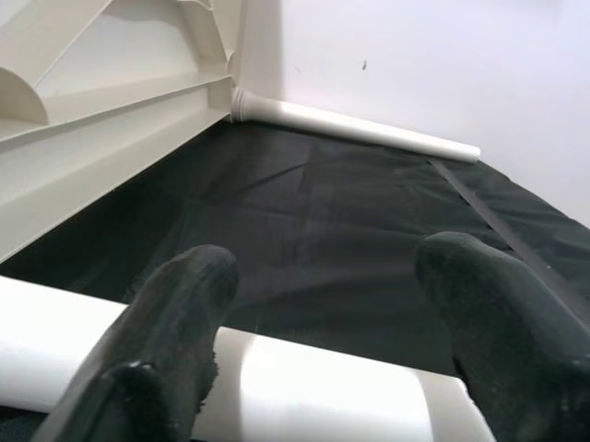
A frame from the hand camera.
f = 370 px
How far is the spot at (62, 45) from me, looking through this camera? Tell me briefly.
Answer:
About 177 millimeters from the camera.
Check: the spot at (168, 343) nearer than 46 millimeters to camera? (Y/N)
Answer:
N
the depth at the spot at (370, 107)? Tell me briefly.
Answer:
About 567 millimeters.
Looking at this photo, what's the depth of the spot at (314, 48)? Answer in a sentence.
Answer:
I'd estimate 544 millimeters.
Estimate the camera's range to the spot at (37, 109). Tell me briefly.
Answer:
174 millimeters, roughly.
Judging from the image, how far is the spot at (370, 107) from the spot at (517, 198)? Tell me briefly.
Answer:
Looks like 247 millimeters.
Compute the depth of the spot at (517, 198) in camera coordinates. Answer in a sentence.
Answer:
That's 418 millimeters.
